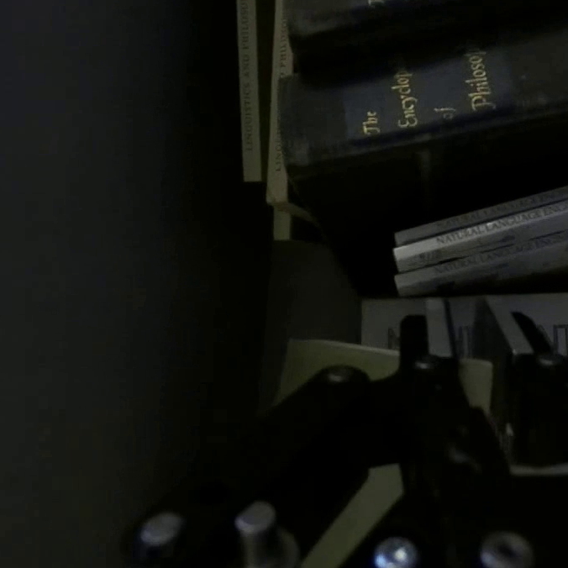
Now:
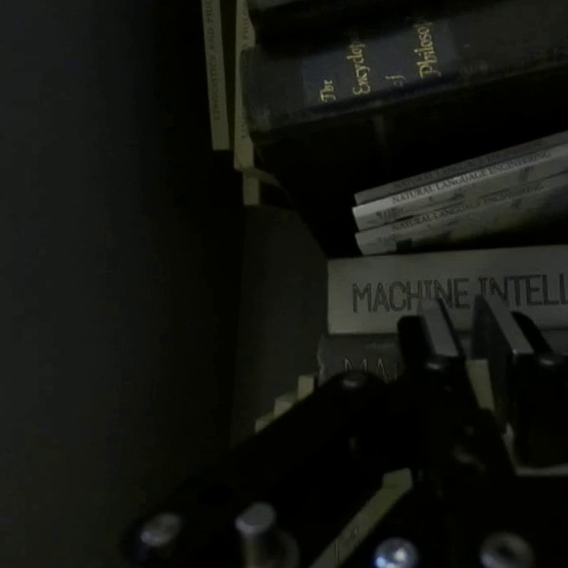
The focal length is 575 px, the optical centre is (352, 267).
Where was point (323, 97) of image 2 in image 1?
[366, 129]
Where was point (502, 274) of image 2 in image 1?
[551, 322]
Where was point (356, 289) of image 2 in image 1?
[392, 333]
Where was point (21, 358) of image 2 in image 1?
[32, 405]
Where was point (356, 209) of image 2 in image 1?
[397, 250]
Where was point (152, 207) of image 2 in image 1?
[178, 240]
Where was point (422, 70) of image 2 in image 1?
[474, 102]
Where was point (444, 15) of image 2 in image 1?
[498, 44]
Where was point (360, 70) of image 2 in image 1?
[406, 101]
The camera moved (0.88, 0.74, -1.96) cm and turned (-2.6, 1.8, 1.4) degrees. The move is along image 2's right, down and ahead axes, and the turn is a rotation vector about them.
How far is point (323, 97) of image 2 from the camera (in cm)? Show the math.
Match in image 1: (366, 129)
Lens distortion: small
Without the rotation = (366, 129) rotated by (2.6, -1.8, -1.4) degrees = (344, 101)
Shift in x = 344 - 323 = 21 px
Pixels from centre = 344 - 352 = -8 px
Depth = (focal length * move right - pixels from centre * move ahead) / shift = (575 * 0.88 - (-8) * (-1.96)) / 21 = (506 - 15.68) / 21 = 490.32 / 21 = 23.3 cm
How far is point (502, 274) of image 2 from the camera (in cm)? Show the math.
Match in image 1: (551, 322)
Lens distortion: small
Without the rotation = (551, 322) rotated by (2.6, -1.8, -1.4) degrees = (531, 291)
Shift in x = 531 - 502 = 29 px
Pixels from centre = 531 - 352 = 179 px
Depth = (focal length * move right - pixels from centre * move ahead) / shift = (575 * 0.88 - 179 * (-1.96)) / 29 = (506 - (-350.84)) / 29 = 856.84 / 29 = 29.5 cm
